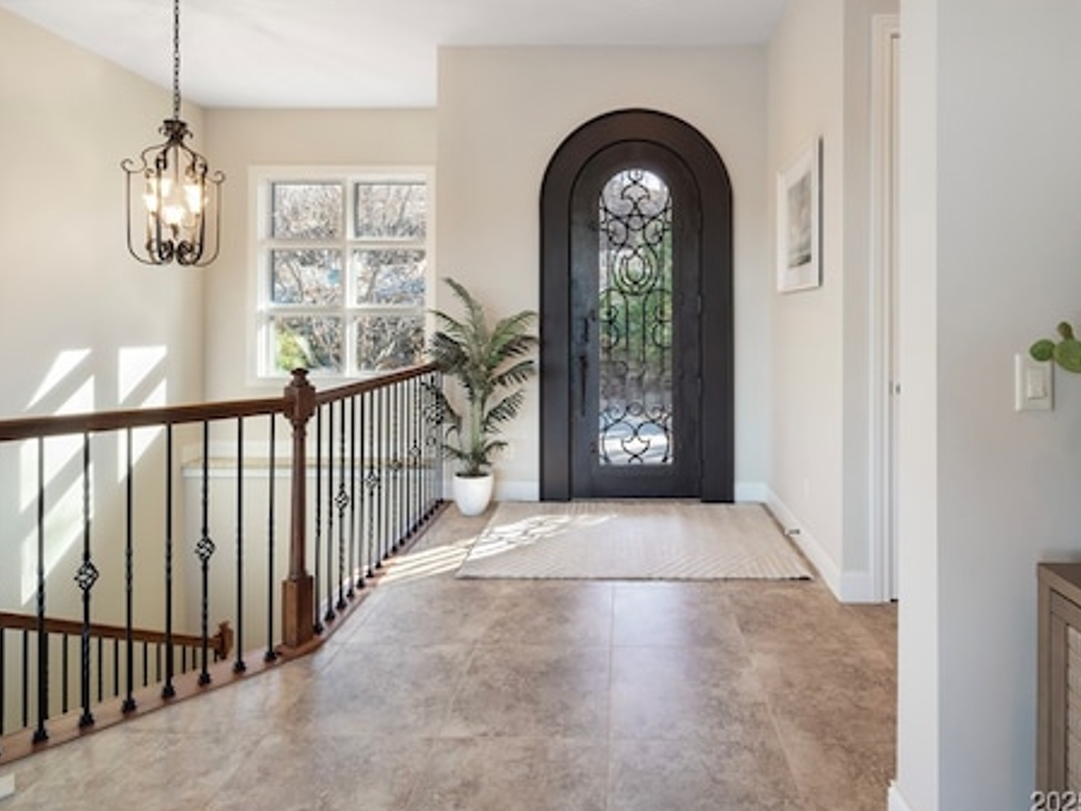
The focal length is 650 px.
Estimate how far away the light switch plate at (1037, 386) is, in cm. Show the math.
Opposite edges: (1028, 354), (1028, 411)
Physical span ≈ 11.0 cm
Apparent span = 411 - 354 = 57 px
Depth = focal length · physical span / apparent span = 650 · 11.0 / 57 = 125.4 cm
